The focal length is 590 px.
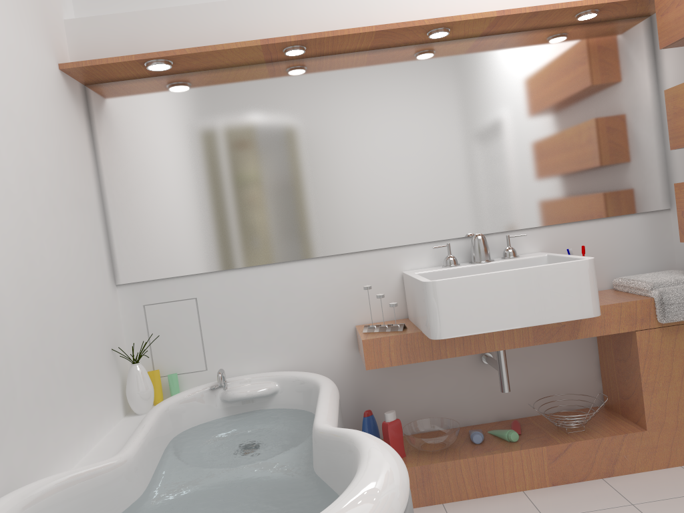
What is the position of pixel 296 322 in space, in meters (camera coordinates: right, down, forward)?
(-0.20, 0.30, 2.69)

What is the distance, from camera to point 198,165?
2631 mm

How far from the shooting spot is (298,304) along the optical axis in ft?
8.82

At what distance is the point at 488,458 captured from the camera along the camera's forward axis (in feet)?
7.87

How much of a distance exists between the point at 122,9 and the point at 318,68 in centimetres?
89

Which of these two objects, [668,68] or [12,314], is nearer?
[12,314]

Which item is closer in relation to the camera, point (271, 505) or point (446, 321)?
point (271, 505)

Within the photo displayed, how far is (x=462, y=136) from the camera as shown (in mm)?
2685

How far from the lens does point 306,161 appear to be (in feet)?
8.71

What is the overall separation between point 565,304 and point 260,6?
1722mm

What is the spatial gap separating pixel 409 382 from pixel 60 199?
65.3 inches

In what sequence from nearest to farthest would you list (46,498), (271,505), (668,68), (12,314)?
(46,498) < (271,505) < (12,314) < (668,68)

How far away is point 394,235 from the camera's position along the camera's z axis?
8.82ft

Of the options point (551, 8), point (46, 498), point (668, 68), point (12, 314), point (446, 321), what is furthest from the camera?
point (668, 68)

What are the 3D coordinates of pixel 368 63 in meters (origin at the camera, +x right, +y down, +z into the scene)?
(0.12, -0.86, 2.65)

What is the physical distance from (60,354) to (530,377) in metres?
1.99

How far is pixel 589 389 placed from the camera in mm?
2776

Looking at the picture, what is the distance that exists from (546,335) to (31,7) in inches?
91.1

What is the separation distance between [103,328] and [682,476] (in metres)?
2.40

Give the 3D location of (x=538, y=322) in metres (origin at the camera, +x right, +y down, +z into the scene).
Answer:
(0.72, 0.25, 2.19)

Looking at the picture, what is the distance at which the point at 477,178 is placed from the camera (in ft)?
8.85

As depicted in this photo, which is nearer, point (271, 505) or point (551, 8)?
point (271, 505)

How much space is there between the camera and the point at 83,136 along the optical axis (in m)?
2.49
